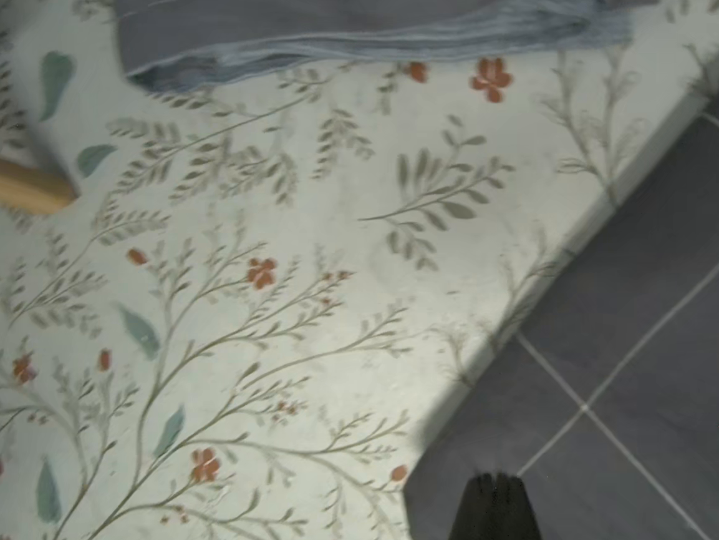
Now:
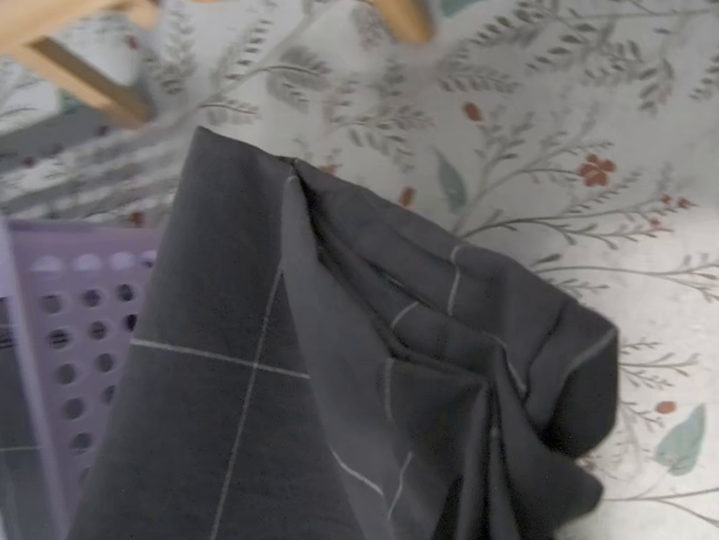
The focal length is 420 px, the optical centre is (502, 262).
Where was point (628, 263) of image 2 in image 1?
[318, 348]
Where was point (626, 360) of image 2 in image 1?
[349, 442]
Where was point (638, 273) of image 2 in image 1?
[329, 354]
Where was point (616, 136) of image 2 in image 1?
[266, 234]
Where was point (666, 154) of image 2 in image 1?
[312, 236]
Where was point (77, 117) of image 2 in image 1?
out of view
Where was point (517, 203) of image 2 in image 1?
[205, 328]
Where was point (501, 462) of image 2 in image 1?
moved
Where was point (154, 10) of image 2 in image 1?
out of view
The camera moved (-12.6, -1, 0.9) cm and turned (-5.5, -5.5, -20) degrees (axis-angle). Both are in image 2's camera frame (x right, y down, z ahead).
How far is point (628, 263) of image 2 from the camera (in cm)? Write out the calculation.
Match in image 1: (318, 348)
Lens distortion: small
Corrected for the turn = (318, 348) rotated by (5.5, 5.5, 20) degrees = (354, 247)
Parallax in x = 354 - 628 = -274 px
Pixels from centre = 354 - 502 = -148 px
Depth = (focal length * move right - pixels from centre * move ahead) / parallax = (420 * (-12.6) - (-148) * 0.9) / (-274) = (-5292 - (-133.2)) / (-274) = -5158.8 / (-274) = 18.8 cm
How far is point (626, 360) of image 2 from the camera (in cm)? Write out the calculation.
Match in image 1: (349, 442)
Lens distortion: small, but non-square pixels can throw off triangulation
Depth ≈ 19.3 cm
